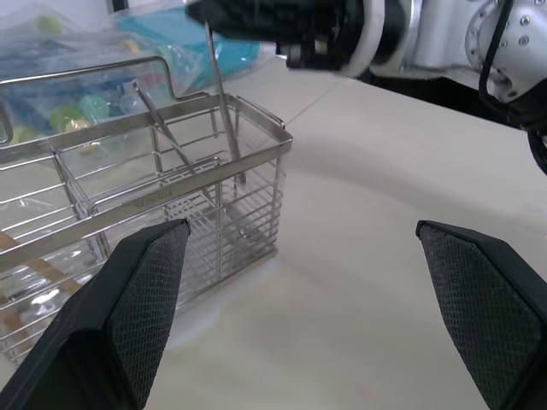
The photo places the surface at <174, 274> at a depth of 8.8cm.
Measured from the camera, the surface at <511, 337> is 6.3cm away.
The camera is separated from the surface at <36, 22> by 53.2cm.
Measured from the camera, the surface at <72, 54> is 47.8cm away.
